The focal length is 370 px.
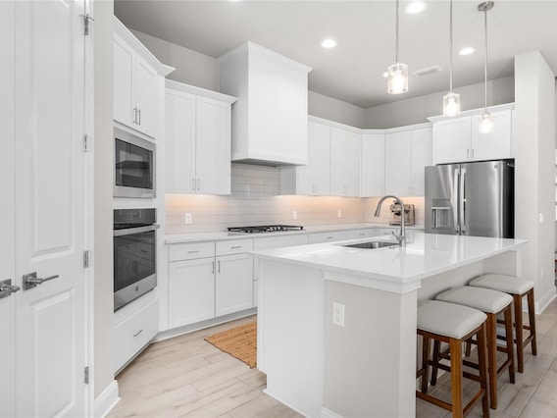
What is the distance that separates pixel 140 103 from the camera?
2893 mm

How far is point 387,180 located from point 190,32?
12.0ft

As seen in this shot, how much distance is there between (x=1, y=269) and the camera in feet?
4.70

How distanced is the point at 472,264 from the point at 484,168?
1.71 m

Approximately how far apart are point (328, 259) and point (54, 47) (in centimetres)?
175

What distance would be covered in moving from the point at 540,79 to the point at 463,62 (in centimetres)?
85

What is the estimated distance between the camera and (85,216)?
1977 millimetres

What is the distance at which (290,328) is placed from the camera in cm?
226

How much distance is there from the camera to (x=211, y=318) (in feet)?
11.9

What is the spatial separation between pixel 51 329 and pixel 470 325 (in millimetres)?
2093

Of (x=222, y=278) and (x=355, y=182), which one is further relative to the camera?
(x=355, y=182)

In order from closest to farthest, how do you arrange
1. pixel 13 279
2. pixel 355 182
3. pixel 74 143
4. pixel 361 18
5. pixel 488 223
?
pixel 13 279, pixel 74 143, pixel 361 18, pixel 488 223, pixel 355 182

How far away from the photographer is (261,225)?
4.78m

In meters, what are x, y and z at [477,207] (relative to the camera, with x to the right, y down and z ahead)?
(2.36, -0.02, 4.34)

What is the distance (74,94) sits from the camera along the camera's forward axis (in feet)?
6.14

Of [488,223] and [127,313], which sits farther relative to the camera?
[488,223]

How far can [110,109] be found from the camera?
2.23 m

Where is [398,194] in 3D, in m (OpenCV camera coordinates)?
(1.88, -0.22, 5.71)

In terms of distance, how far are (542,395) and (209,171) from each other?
3.29 metres

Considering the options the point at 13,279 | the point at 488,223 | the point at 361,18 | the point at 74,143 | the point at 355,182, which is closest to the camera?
the point at 13,279

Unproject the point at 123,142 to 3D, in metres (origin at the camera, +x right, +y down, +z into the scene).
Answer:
(-1.10, -0.47, 2.60)

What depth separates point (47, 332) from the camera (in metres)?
1.70

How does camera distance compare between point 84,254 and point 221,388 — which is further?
point 221,388
